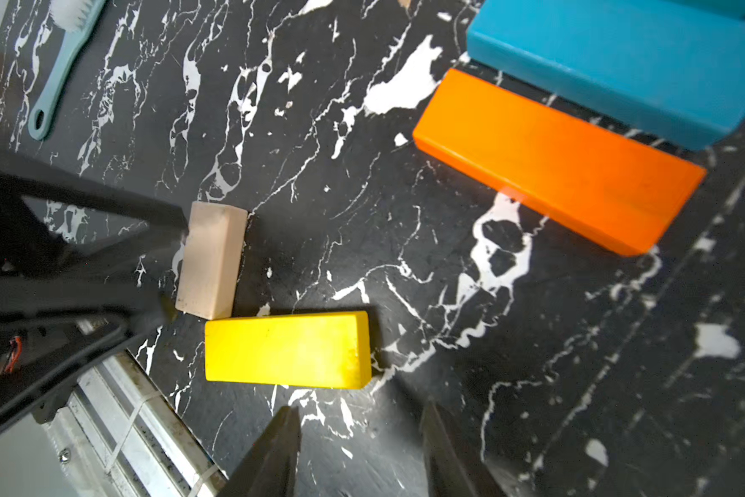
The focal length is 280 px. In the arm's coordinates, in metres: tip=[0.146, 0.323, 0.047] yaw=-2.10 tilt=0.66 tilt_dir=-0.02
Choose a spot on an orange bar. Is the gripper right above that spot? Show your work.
Orange bar: at (611, 187)
Going straight down, the gripper lands at: (392, 384)
Gap right in the picture ≈ 0.080 m
Gap up in the picture ≈ 0.073 m
Picture right, in the arm's axes = (cos(yaw), sin(yaw)) = (cos(-2.10), sin(-2.10)) = (-0.505, -0.863)
Picture up, in the arm's axes = (-sin(yaw), cos(yaw)) = (0.863, -0.505)
Move = gap right × picture right + gap up × picture up = 0.080 × (-0.505, -0.863) + 0.073 × (0.863, -0.505) = (0.023, -0.106) m
Goal = tip + move = (0.146, 0.323) + (0.023, -0.106) = (0.169, 0.217) m
Length of the move = √(0.023² + (-0.106)²) = 0.108 m
Lined up (within 0.02 m)? 0.108 ≥ 0.02, so no
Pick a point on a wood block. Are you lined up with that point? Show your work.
Wood block: at (217, 224)
Going straight down, the gripper lands at: (392, 384)
Gap right in the picture ≈ -0.094 m
Gap up in the picture ≈ 0.073 m
Picture right, in the arm's axes = (cos(yaw), sin(yaw)) = (cos(-2.10), sin(-2.10)) = (-0.505, -0.863)
Picture up, in the arm's axes = (-sin(yaw), cos(yaw)) = (0.863, -0.505)
Move = gap right × picture right + gap up × picture up = -0.094 × (-0.505, -0.863) + 0.073 × (0.863, -0.505) = (0.110, 0.044) m
Goal = tip + move = (0.146, 0.323) + (0.110, 0.044) = (0.256, 0.367) m
Length of the move = √(0.110² + 0.044²) = 0.118 m
Lined up (within 0.02 m)? 0.118 ≥ 0.02, so no
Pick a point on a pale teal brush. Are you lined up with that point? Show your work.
Pale teal brush: at (65, 16)
Going straight down, the gripper lands at: (392, 384)
Gap right in the picture ≈ -0.266 m
Gap up in the picture ≈ 0.244 m
Picture right, in the arm's axes = (cos(yaw), sin(yaw)) = (cos(-2.10), sin(-2.10)) = (-0.505, -0.863)
Picture up, in the arm's axes = (-sin(yaw), cos(yaw)) = (0.863, -0.505)
Move = gap right × picture right + gap up × picture up = -0.266 × (-0.505, -0.863) + 0.244 × (0.863, -0.505) = (0.345, 0.106) m
Goal = tip + move = (0.146, 0.323) + (0.345, 0.106) = (0.491, 0.429) m
Length of the move = √(0.345² + 0.106²) = 0.361 m
Lined up (within 0.02 m)? 0.361 ≥ 0.02, so no
